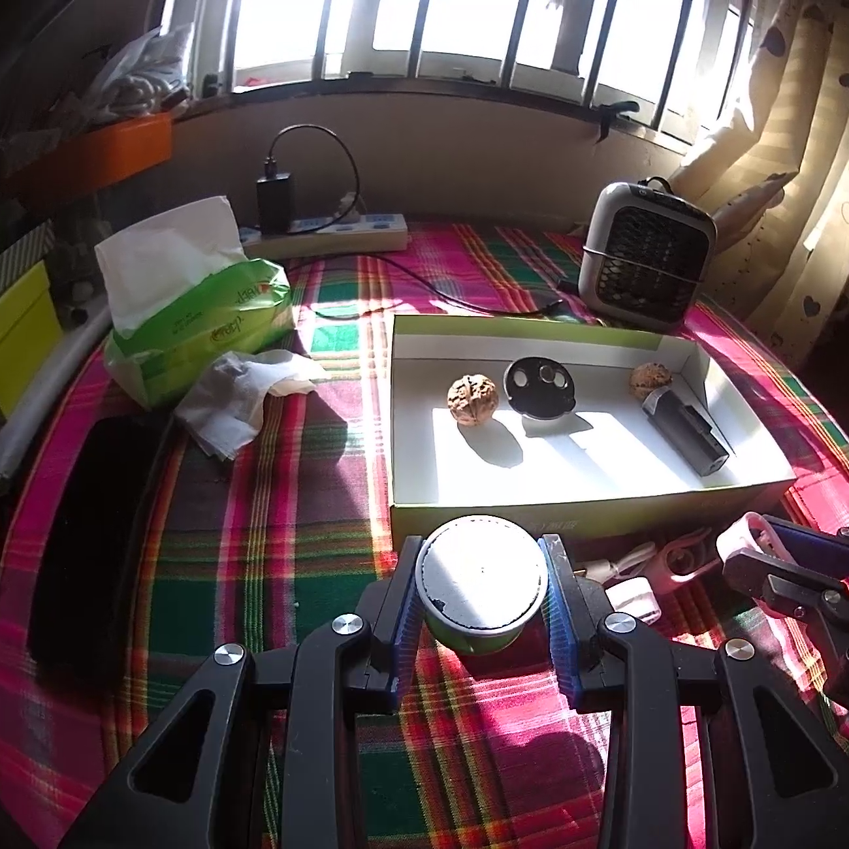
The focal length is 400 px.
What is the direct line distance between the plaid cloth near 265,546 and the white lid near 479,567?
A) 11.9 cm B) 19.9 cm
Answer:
A
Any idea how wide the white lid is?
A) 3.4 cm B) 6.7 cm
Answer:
A
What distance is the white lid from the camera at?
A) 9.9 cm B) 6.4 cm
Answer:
A
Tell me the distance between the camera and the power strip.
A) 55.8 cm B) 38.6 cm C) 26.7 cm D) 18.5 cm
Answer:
B
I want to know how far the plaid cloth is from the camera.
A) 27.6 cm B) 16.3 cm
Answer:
B
